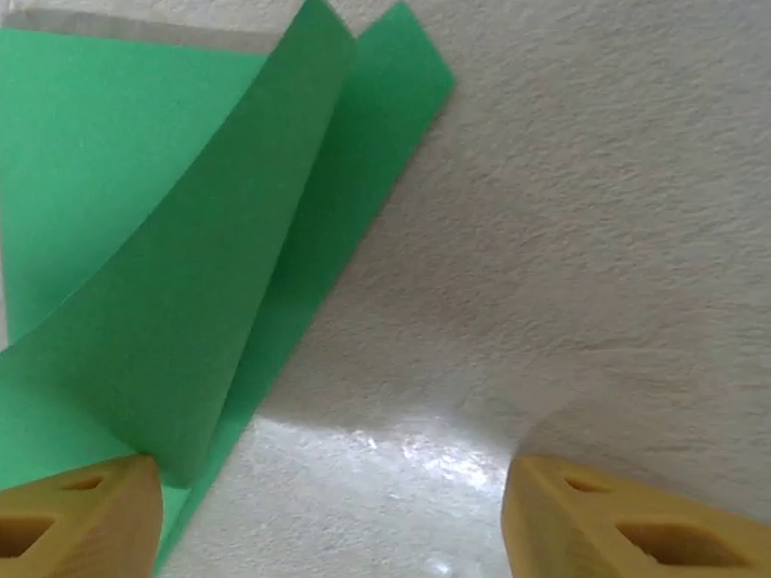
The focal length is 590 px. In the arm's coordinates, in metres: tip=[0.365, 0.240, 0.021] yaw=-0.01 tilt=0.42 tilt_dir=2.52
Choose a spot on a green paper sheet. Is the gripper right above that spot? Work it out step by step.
Green paper sheet: pixel (183, 221)
Where the gripper would land: (351, 454)
Offset right in the picture ≈ -0.015 m
Offset up in the picture ≈ 0.043 m
Picture right, in the arm's axes = (cos(yaw), sin(yaw)) = (cos(-0.01), sin(-0.01)) = (1.000, -0.010)
Picture up, in the arm's axes = (-sin(yaw), cos(yaw)) = (0.010, 1.000)
Move = offset right × picture right + offset up × picture up = -0.015 × (1.000, -0.010) + 0.043 × (0.010, 1.000) = (-0.015, 0.043) m
Target = tip + move = (0.365, 0.240) + (-0.015, 0.043) = (0.350, 0.283) m
Length of the move = √((-0.015)² + 0.043²) = 0.046 m
Lined up (within 0.02 m)? 0.046 ≥ 0.02, so no
